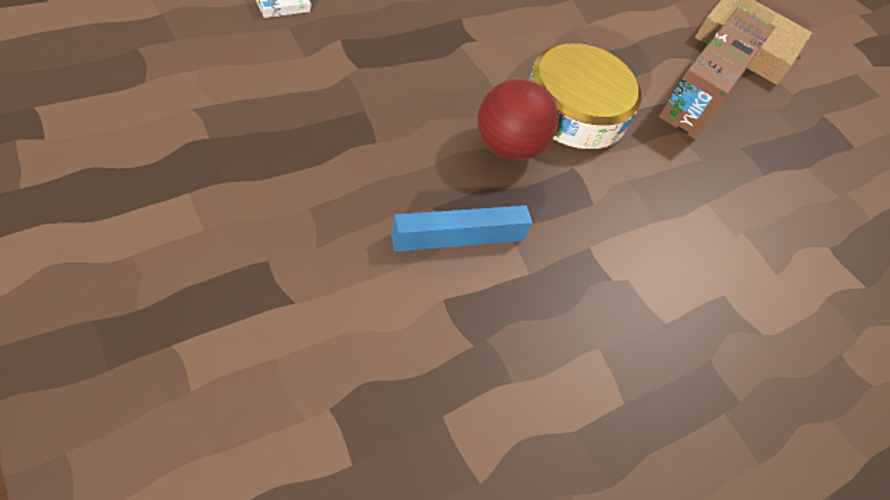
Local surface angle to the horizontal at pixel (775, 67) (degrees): 90
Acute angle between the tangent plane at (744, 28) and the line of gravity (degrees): 90
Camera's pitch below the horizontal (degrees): 55
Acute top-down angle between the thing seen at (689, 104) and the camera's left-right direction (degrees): 55
